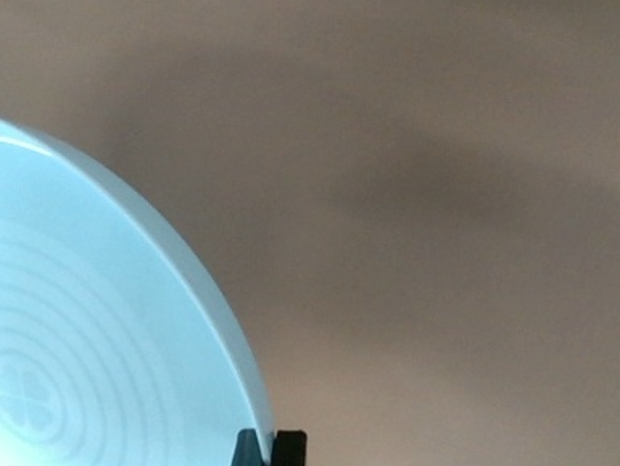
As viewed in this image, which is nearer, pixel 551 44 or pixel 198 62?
pixel 551 44

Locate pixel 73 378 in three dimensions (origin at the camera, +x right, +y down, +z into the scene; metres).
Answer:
(-0.070, 0.043, 0.184)

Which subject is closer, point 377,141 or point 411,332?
point 377,141

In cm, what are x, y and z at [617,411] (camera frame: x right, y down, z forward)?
(13.9, 8.1, 27.9)

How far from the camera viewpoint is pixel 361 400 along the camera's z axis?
0.344 m

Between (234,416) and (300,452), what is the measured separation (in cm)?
2.5

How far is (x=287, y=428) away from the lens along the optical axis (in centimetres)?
38.1

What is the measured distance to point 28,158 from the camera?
16.0 centimetres

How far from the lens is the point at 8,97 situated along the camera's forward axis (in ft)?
1.186

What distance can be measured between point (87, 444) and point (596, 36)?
219 mm

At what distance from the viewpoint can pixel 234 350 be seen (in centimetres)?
14.3

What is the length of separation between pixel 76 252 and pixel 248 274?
0.581ft

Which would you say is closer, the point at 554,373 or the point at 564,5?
the point at 564,5

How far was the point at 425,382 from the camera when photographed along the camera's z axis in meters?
0.319

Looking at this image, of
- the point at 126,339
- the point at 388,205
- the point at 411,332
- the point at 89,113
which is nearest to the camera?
the point at 126,339

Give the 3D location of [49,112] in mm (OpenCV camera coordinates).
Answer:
(-148, -68, 352)

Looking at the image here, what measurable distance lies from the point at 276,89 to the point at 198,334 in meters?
0.155

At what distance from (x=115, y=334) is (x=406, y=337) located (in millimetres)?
176

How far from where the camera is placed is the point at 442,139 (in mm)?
260

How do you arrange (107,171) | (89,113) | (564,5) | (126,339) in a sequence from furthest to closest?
(89,113), (564,5), (126,339), (107,171)

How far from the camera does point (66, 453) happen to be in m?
0.197

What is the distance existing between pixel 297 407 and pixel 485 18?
0.787ft

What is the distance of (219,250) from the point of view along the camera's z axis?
341 mm
